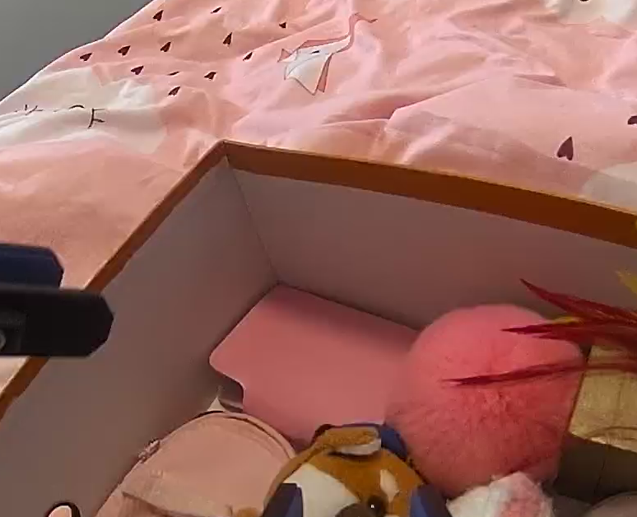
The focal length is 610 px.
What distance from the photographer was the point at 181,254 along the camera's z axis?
287 millimetres

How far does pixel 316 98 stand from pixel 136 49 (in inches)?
10.43

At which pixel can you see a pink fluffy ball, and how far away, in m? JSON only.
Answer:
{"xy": [479, 392], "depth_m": 0.214}

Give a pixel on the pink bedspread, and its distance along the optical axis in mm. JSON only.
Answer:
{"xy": [532, 44], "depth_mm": 488}

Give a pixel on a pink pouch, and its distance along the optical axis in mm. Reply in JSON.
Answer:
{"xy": [196, 466], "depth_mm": 263}

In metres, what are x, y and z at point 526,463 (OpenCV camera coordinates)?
(0.076, 0.074, 0.207)

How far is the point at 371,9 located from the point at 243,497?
49.5cm

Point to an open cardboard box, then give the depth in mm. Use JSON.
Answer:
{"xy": [236, 258], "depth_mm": 323}

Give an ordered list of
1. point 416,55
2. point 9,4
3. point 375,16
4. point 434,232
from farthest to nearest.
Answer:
point 9,4
point 375,16
point 416,55
point 434,232

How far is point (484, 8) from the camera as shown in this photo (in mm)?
528

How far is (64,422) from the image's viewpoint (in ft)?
0.784

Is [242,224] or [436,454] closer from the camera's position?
[436,454]

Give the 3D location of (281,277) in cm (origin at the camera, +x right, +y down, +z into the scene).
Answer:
(-2.1, 1.1, 35.4)

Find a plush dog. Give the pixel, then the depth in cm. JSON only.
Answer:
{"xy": [368, 505], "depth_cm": 20.0}

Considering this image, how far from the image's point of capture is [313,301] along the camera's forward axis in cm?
33.5

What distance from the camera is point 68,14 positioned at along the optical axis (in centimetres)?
148.3

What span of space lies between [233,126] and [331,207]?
257 millimetres

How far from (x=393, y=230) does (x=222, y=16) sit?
494mm

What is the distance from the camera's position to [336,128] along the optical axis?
416 mm

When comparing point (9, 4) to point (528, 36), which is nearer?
point (528, 36)

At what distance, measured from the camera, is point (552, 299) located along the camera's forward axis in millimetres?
234

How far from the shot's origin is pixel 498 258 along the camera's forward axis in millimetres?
249

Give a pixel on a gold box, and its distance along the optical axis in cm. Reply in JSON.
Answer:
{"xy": [624, 416], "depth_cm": 20.3}
